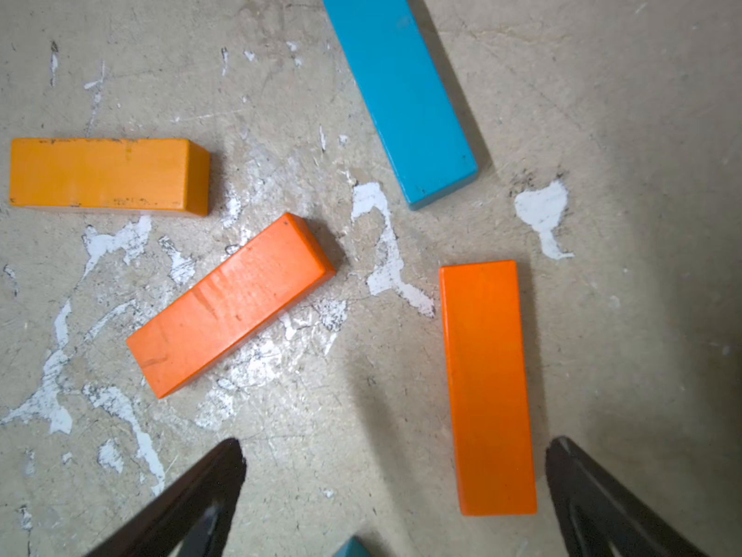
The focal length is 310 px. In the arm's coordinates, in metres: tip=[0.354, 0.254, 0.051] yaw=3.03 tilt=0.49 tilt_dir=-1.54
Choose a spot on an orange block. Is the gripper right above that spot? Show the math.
Orange block: pixel (487, 385)
Going straight down, the gripper lands at: (402, 404)
Error right in the picture: about 0.033 m
Error up in the picture: about 0.013 m
Picture right, in the arm's axes = (cos(yaw), sin(yaw)) = (cos(3.03), sin(3.03)) = (-0.994, 0.111)
Picture up, in the arm's axes = (-sin(yaw), cos(yaw)) = (-0.111, -0.994)
Move = error right * picture right + error up * picture up = 0.033 * (-0.994, 0.111) + 0.013 * (-0.111, -0.994) = (-0.034, -0.009) m
Target = tip + move = (0.354, 0.254) + (-0.034, -0.009) = (0.320, 0.245) m
Length of the move = sqrt((-0.034)^2 + (-0.009)^2) = 0.035 m
Lined up (within 0.02 m)? 0.035 >= 0.02, so no
